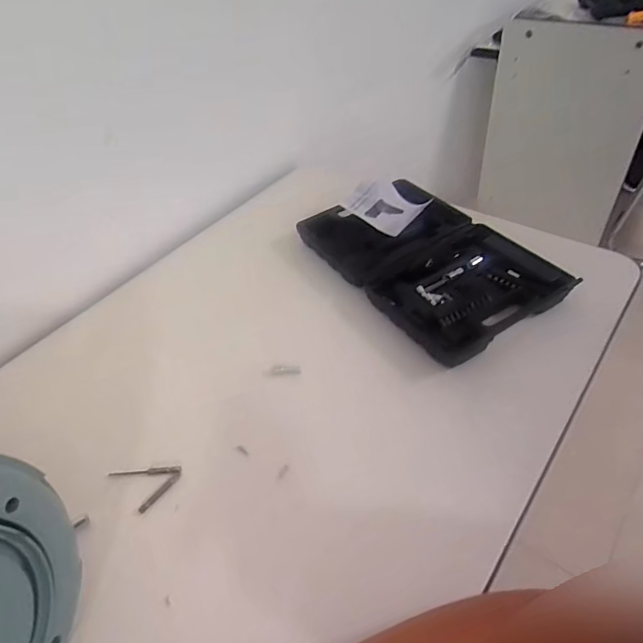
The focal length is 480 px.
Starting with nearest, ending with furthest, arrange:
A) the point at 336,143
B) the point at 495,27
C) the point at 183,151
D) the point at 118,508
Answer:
1. the point at 118,508
2. the point at 183,151
3. the point at 336,143
4. the point at 495,27

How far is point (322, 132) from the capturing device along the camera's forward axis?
3.408 ft

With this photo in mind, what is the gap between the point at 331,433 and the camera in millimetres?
521

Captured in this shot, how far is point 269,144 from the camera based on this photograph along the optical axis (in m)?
0.973

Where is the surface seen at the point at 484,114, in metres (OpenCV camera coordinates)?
(0.443, -0.560, 1.304)

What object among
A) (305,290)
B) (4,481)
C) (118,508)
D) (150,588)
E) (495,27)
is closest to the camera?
(4,481)

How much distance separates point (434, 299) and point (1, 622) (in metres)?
0.505

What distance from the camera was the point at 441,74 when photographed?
1193mm

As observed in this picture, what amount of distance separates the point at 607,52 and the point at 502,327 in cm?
93.5

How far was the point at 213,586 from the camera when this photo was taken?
1.381ft

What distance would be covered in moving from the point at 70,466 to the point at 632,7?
1594 mm

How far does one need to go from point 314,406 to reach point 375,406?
69mm

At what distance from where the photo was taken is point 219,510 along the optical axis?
0.463 m

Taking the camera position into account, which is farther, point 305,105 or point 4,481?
point 305,105

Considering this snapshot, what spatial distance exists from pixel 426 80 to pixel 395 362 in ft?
3.064

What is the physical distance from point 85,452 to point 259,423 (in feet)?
0.617

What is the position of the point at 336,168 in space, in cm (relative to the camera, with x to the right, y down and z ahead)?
(3.2, -32.0, 100.8)

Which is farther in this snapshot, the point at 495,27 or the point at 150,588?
the point at 495,27

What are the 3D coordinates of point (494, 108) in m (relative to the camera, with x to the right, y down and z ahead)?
(0.458, -0.564, 1.273)

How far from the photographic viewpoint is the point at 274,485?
1.571 ft

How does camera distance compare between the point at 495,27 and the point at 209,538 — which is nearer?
the point at 209,538

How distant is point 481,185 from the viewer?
1415 millimetres

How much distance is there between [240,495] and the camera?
1.547ft
